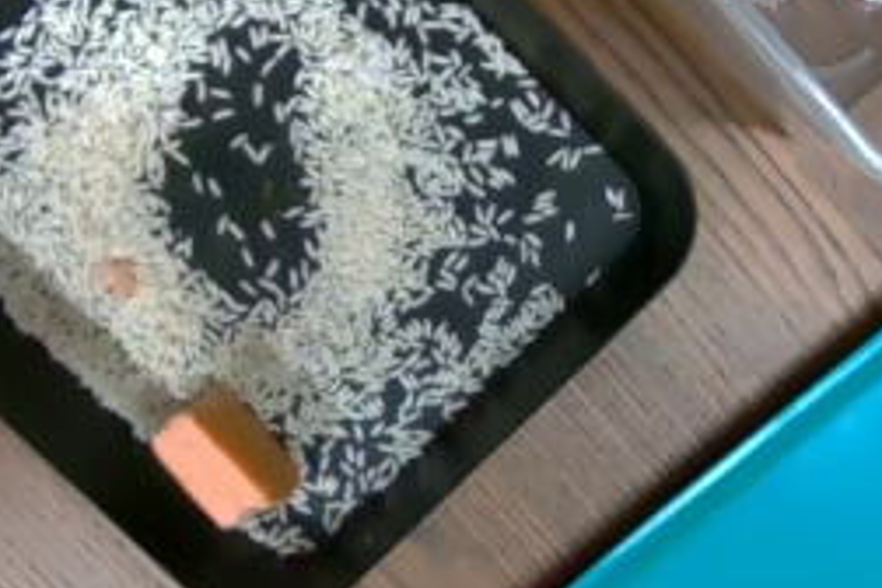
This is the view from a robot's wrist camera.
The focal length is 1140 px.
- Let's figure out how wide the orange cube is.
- 3.6cm.
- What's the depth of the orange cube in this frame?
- 32.3cm.
